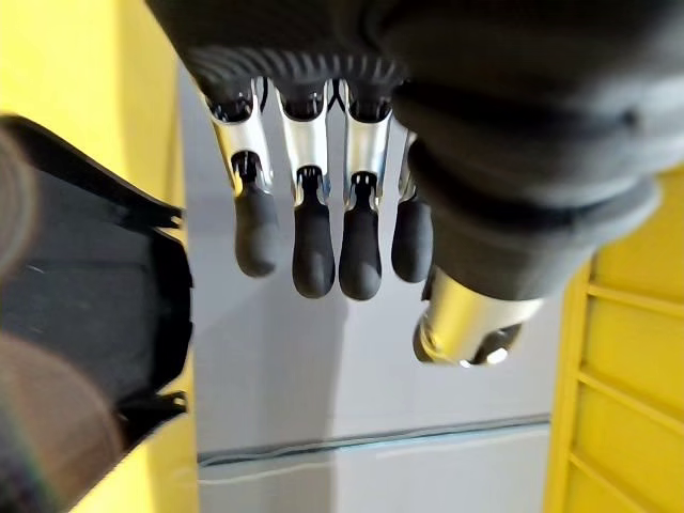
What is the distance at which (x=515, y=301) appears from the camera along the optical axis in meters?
0.064

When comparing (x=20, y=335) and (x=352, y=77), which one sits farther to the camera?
(x=20, y=335)

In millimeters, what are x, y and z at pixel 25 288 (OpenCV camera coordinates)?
(-142, 10, 137)

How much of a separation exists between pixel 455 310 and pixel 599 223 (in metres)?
0.035

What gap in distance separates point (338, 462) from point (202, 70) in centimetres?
90.8

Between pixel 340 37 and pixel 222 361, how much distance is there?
0.727 meters

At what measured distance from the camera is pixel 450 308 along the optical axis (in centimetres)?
8.4

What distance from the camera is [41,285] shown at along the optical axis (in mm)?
146

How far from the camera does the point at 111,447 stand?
0.661 ft

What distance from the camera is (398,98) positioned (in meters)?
0.065

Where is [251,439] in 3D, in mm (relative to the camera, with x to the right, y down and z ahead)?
(-230, 399, 730)

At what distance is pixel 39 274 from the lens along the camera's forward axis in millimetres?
146

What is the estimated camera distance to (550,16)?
43mm

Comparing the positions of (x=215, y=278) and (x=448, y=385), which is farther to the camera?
(x=448, y=385)

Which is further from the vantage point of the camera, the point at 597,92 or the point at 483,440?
the point at 483,440

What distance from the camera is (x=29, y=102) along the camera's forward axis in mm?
136

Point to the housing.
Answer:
(95,300)

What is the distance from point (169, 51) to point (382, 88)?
361mm
